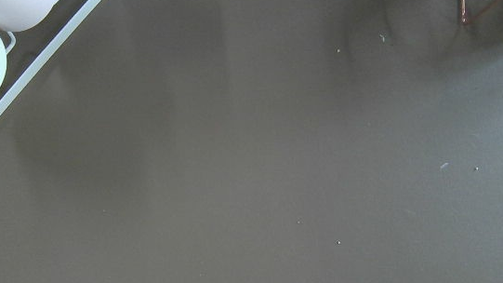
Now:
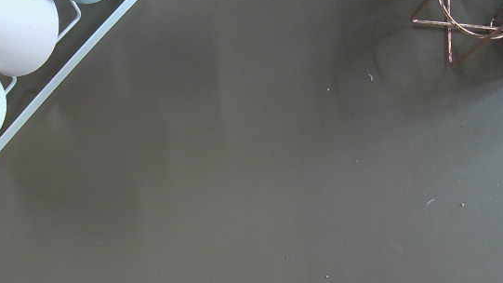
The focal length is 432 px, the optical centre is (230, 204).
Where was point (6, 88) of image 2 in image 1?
[6, 47]
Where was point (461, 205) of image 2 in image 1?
[475, 169]
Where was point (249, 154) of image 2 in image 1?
[258, 117]
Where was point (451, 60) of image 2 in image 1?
[464, 19]
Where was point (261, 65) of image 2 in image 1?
[269, 25]
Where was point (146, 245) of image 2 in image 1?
[153, 211]
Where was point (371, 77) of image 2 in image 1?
[383, 38]
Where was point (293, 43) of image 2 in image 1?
[302, 2]
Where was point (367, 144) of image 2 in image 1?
[379, 107]
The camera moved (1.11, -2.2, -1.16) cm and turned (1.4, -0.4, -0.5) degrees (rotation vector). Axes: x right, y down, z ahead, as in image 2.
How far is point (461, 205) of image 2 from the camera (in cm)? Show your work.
Same point in image 1: (475, 169)
Lens distortion: small
With the camera's turn undone = (475, 169) rotated by (-1.4, 0.4, 0.5) degrees = (479, 182)
Disparity in y = 182 - 205 = -23 px
Pixels from centre = 182 - 204 = -22 px
Depth = (focal length * move down - pixels from centre * move ahead) / disparity = (432 * (-2.2) - (-22) * (-1.16)) / (-23) = (-950.4 - 25.52) / (-23) = -975.92 / (-23) = 42.4 cm
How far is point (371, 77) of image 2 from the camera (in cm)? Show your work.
Same point in image 1: (383, 38)
Lens distortion: small
With the camera's turn undone = (383, 38) rotated by (-1.4, 0.4, 0.5) degrees = (386, 51)
Disparity in y = 51 - 77 = -26 px
Pixels from centre = 51 - 204 = -153 px
Depth = (focal length * move down - pixels from centre * move ahead) / disparity = (432 * (-2.2) - (-153) * (-1.16)) / (-26) = (-950.4 - 177.48) / (-26) = -1127.88 / (-26) = 43.4 cm
